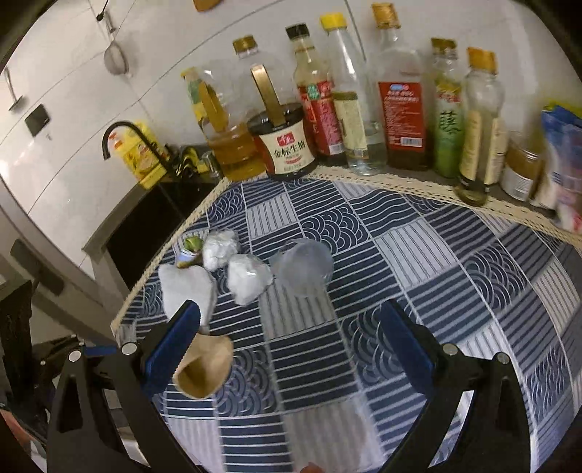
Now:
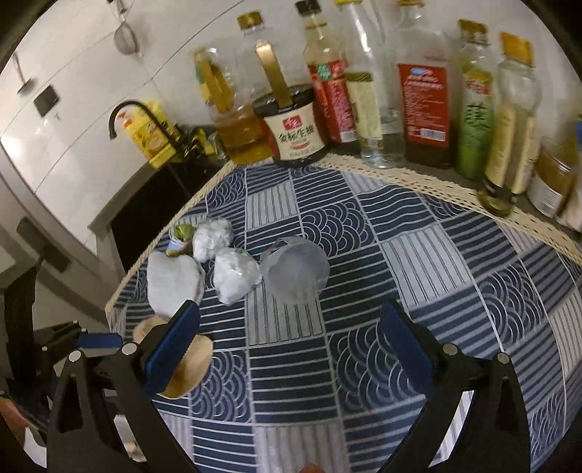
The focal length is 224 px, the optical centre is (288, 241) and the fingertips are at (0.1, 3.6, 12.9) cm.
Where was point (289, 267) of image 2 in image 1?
[300, 265]
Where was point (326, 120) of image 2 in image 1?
[315, 136]
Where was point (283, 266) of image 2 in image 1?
[294, 264]
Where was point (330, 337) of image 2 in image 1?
[341, 322]
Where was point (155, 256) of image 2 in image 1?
[166, 268]
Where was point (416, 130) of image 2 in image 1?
[396, 139]
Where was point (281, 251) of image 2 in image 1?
[292, 251]
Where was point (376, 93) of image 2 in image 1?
[360, 109]
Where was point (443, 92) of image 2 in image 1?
[418, 104]
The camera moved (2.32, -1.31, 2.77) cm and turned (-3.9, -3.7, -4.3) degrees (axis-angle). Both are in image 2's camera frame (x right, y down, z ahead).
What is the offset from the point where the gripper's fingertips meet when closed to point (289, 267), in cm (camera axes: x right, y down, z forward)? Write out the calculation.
Same point in image 1: (300, 265)
Lens distortion: small
Corrected for the turn = (300, 265) rotated by (3.9, 3.7, 4.3) degrees = (313, 251)
Parallax in x = 313 - 289 = 24 px
Pixels from centre = 313 - 288 = 25 px
Depth = (focal length * move right - pixels from centre * move ahead) / parallax = (224 * 2.32 - 25 * 2.77) / 24 = (519.68 - 69.25) / 24 = 450.43 / 24 = 18.8 cm
Right of the camera = (x - centre x) * depth / focal length = (289 - 288) * 18.8 / 224 = 0.1 cm
Down from the camera = (y - centre y) * depth / focal length = (267 - 241) * 18.8 / 224 = 2.2 cm
From the fingertips = (right, down, depth) - fingertips = (0.1, 2.2, 18.8) - (0.1, 3.6, 12.9) = (0.0, -1.4, 5.9) cm
Would closing now pinch that exact spot? no
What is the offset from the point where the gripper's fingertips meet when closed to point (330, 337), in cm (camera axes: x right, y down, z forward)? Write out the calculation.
Same point in image 1: (341, 322)
Lens distortion: too large to triangulate
Depth ≈ 17.3 cm
Right of the camera ≈ 3.5 cm
Down from the camera ≈ 8.0 cm
From the fingertips = (right, down, depth) - fingertips = (3.5, 8.0, 17.3) - (0.1, 3.6, 12.9) = (3.4, 4.4, 4.4) cm
Would closing now pinch that exact spot? no
